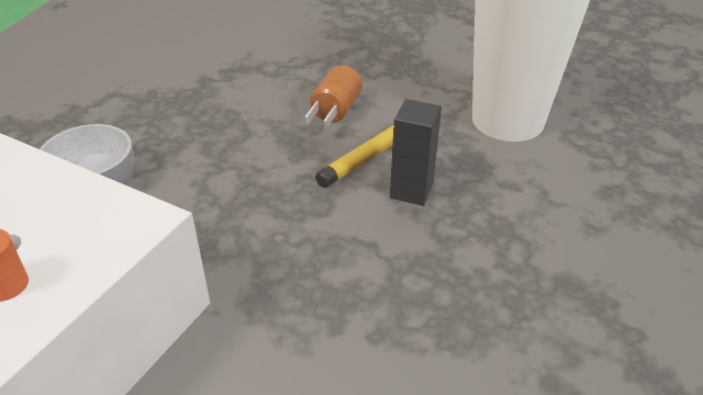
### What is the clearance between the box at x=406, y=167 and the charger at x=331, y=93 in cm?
Roughly 5.8 cm

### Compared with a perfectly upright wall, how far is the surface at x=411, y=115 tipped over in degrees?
Roughly 89°

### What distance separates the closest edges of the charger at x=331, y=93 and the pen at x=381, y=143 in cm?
Roughly 2.6 cm

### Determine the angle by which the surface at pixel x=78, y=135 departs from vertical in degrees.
Roughly 4°

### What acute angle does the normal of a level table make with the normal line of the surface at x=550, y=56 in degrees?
Roughly 84°

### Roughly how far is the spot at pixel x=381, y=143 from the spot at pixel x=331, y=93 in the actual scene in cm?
Roughly 4.8 cm

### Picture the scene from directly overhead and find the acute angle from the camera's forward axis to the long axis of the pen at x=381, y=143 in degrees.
Roughly 44°

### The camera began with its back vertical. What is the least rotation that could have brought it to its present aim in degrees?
Roughly 41°

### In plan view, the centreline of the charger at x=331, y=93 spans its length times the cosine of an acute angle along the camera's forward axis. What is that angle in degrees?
Roughly 20°

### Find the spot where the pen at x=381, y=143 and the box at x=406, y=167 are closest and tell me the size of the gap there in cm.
Roughly 2.2 cm

